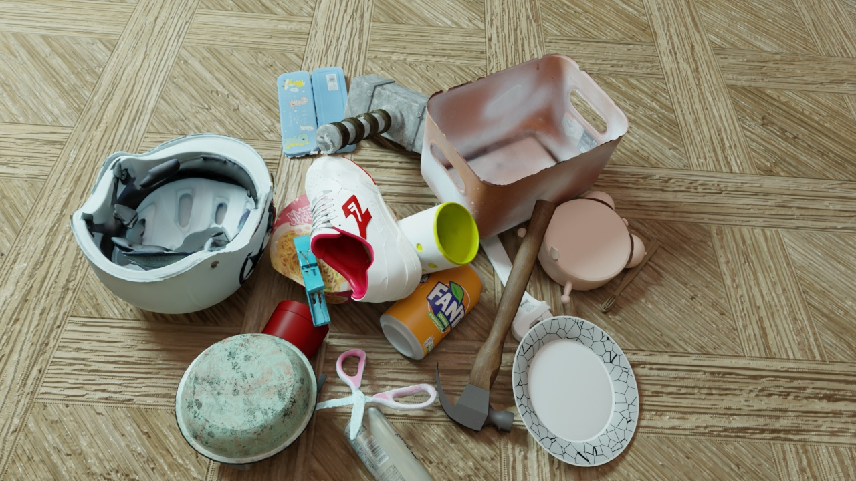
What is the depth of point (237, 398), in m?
0.666
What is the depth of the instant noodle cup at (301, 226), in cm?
88.1
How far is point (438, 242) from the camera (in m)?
0.769
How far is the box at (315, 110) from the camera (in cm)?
108.3
